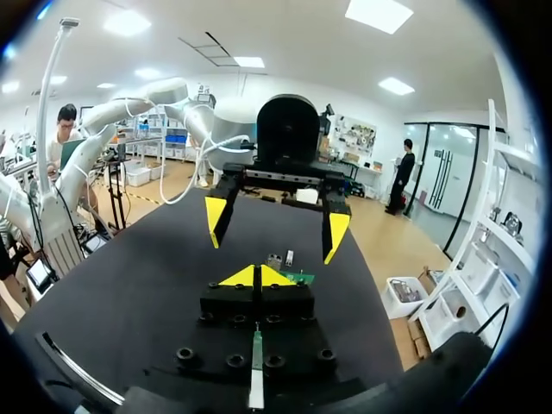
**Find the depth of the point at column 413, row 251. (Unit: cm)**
Close to 188.0 cm.

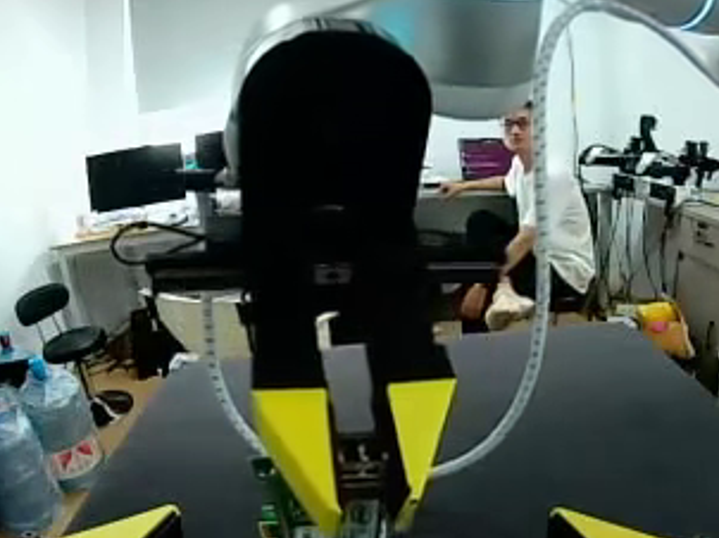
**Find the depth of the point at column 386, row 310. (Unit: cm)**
Close to 19.8 cm.

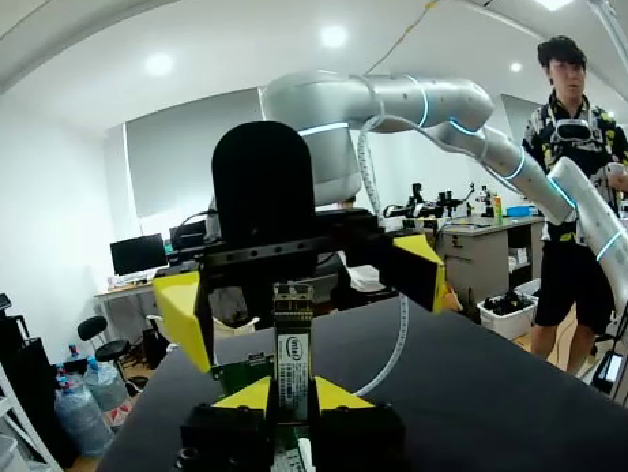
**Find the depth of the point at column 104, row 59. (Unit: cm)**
Close to 154.9 cm.

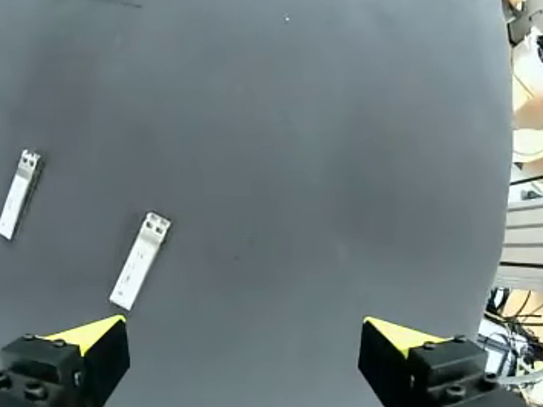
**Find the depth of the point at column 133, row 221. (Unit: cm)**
Close to 17.5 cm.

